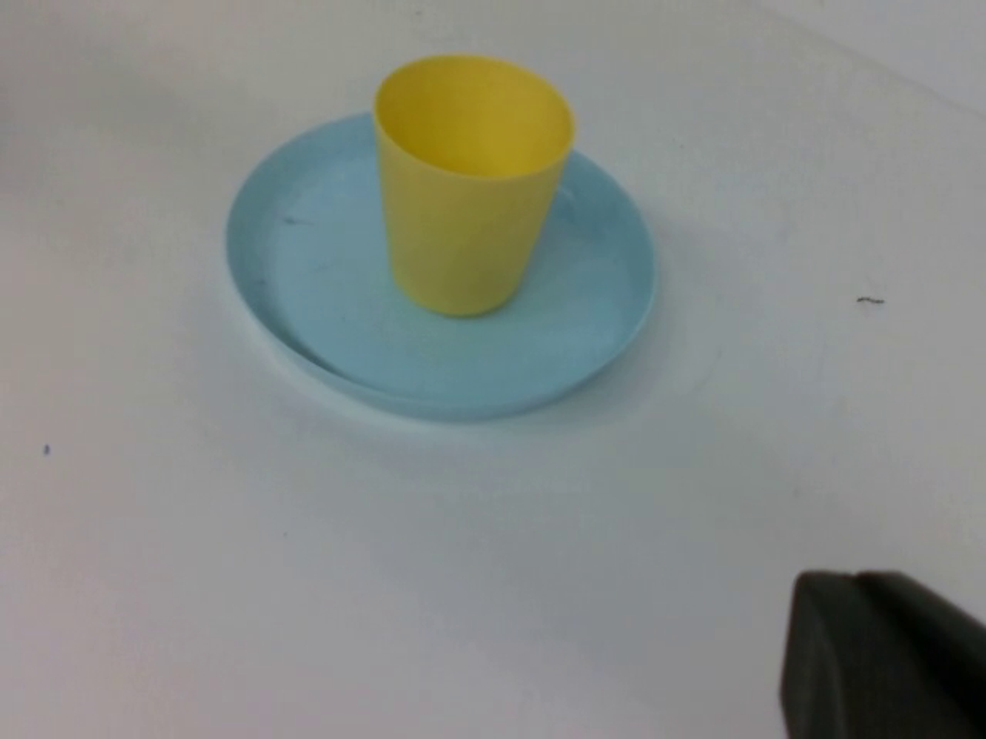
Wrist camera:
Is the cup under 40 mm wide?
Options: No | Yes

No

how far and which way, in camera directions (left/right, up/down, forward/back), is the pale blue plate @ (305, 250) from the cup @ (473, 131)?
Options: right: 70 mm, down: 46 mm, forward: 13 mm | right: 70 mm, up: 46 mm, forward: 13 mm | left: 70 mm, down: 46 mm, forward: 13 mm | left: 70 mm, up: 46 mm, forward: 13 mm

left: 70 mm, down: 46 mm, forward: 13 mm

